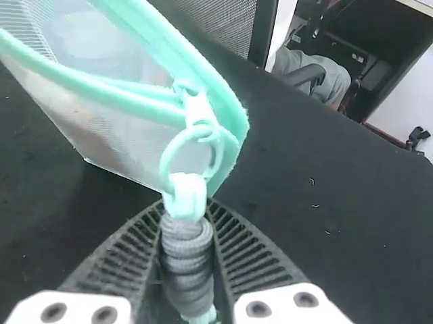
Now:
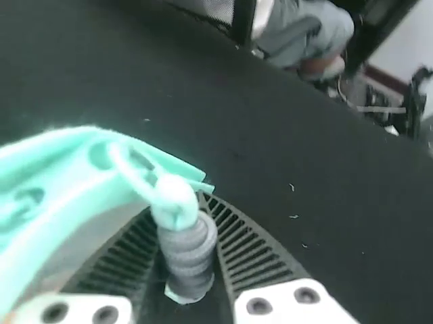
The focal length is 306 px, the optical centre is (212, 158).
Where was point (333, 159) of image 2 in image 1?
[349, 162]
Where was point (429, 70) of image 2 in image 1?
[425, 131]
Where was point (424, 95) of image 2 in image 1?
[422, 151]
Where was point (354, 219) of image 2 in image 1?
[373, 214]
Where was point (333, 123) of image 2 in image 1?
[346, 133]
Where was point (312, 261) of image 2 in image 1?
[336, 247]
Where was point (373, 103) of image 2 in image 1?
hidden
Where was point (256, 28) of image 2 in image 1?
[268, 66]
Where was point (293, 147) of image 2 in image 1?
[311, 148]
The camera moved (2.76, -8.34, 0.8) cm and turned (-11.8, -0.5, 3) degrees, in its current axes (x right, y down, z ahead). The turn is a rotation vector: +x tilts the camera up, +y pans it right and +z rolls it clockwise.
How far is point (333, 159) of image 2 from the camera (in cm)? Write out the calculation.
In image 1: (349, 162)
Lens distortion: small
Corrected for the turn = (349, 162) rotated by (11.8, 0.5, -3) degrees = (354, 91)
Disparity in y = 91 - 159 = -68 px
Pixels from centre = 91 - 158 = -67 px
Depth = (focal length * move down - pixels from centre * move ahead) / disparity = (306 * (-8.34) - (-67) * 0.8) / (-68) = (-2552.04 - (-53.6)) / (-68) = -2498.44 / (-68) = 36.7 cm
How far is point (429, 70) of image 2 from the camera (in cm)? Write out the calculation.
In image 1: (425, 131)
Lens distortion: small
Corrected for the turn = (425, 131) rotated by (11.8, 0.5, -3) degrees = (435, 53)
Disparity in y = 53 - 70 = -17 px
Pixels from centre = 53 - 158 = -105 px
Depth = (focal length * move down - pixels from centre * move ahead) / disparity = (306 * (-8.34) - (-105) * 0.8) / (-17) = (-2552.04 - (-84)) / (-17) = -2468.04 / (-17) = 145.2 cm
